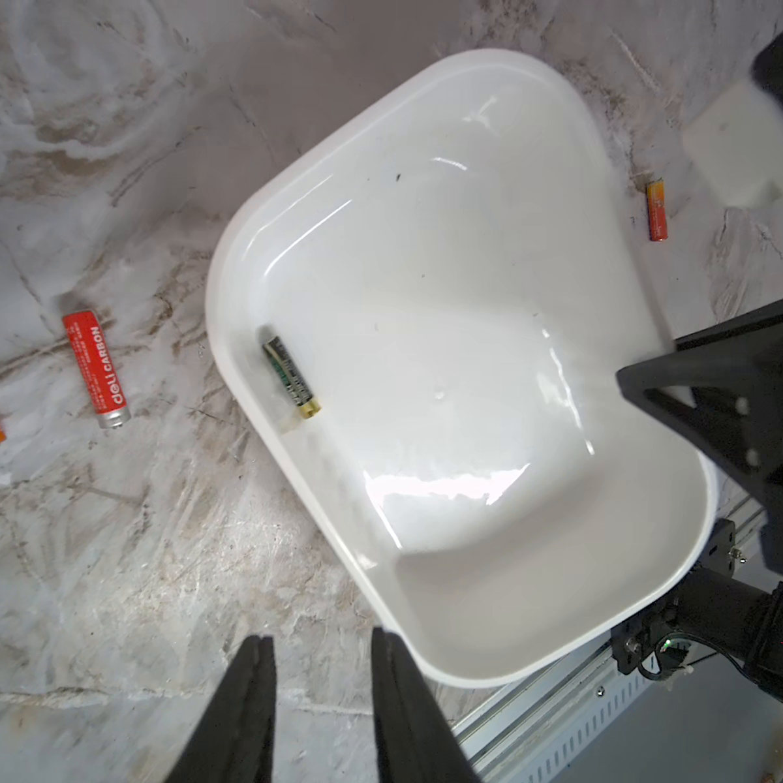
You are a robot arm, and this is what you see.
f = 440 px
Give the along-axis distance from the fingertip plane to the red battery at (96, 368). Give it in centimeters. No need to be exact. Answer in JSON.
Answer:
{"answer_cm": 11}
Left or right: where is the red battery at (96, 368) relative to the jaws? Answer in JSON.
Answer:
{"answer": "left"}
